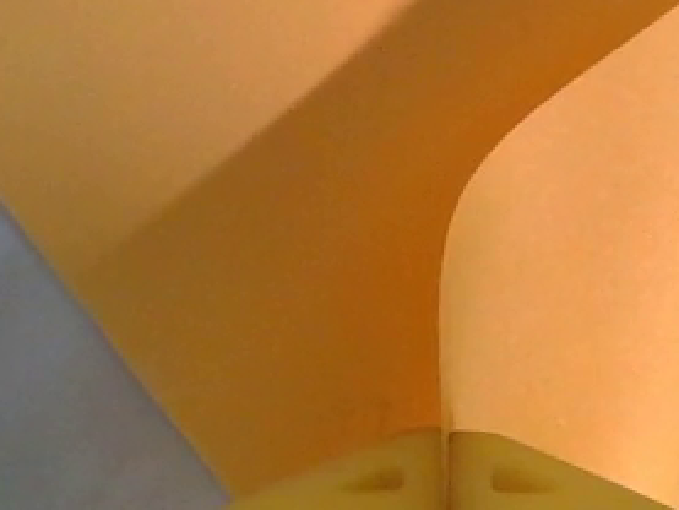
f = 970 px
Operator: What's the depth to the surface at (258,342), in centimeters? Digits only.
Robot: 10.2
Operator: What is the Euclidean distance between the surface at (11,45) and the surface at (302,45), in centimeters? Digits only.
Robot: 2.7
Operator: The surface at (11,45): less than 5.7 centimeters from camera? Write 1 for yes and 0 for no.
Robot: 0
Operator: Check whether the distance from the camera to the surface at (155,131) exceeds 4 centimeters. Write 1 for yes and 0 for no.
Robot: 1
